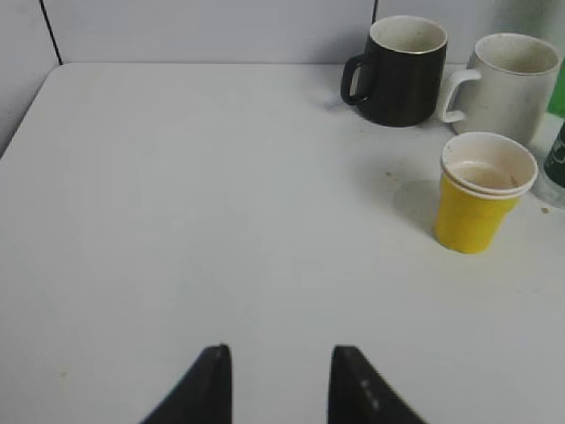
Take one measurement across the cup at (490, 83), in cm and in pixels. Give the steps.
Physical span: about 9.6 cm
Edge pixels: (455, 72), (548, 102)
Span in the image = sqrt((548 - 455)^2 + (102 - 72)^2) = 98 px
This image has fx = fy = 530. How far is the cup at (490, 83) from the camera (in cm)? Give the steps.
Distance = focal length * physical span / span in the image = 530 * 9.6 / 98 = 51.9 cm
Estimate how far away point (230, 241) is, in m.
0.465
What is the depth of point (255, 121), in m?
0.592
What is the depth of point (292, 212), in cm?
49.1
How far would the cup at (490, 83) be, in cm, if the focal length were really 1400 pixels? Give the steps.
Distance = focal length * physical span / span in the image = 1400 * 9.6 / 98 = 137.1 cm
